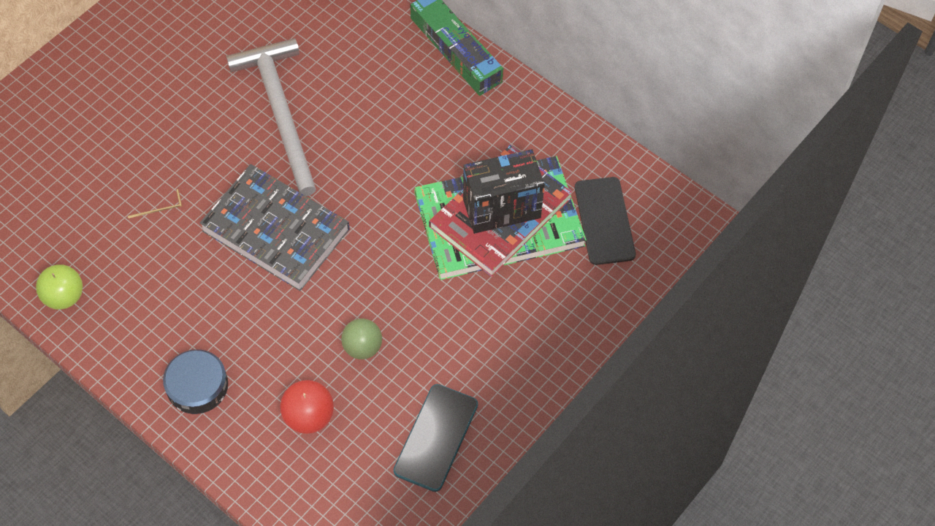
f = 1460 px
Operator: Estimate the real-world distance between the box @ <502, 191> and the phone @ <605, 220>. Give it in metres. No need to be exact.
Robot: about 0.2 meters
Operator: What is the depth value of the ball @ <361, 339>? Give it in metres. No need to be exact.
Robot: about 2.0 meters
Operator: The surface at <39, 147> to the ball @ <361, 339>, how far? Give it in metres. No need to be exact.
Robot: about 0.6 meters
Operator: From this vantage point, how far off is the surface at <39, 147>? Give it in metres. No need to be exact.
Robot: about 2.2 meters
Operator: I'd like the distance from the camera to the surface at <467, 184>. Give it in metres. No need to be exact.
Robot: about 2.0 meters
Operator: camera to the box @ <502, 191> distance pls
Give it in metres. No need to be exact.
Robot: about 2.0 meters
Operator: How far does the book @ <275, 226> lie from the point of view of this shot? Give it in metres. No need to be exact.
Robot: about 2.1 meters
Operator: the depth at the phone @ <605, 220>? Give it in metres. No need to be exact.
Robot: about 2.1 meters
